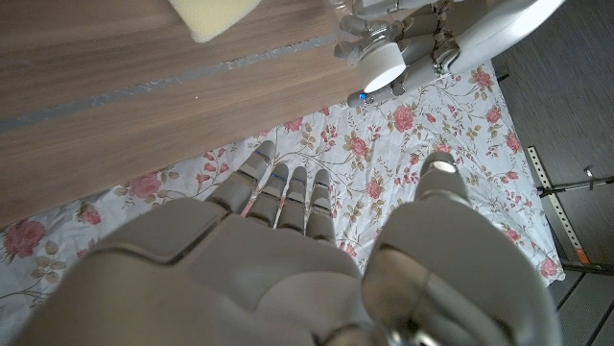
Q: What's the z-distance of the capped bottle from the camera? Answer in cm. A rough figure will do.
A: 17
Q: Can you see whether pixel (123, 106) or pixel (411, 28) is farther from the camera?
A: pixel (123, 106)
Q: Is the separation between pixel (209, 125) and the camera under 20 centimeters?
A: No.
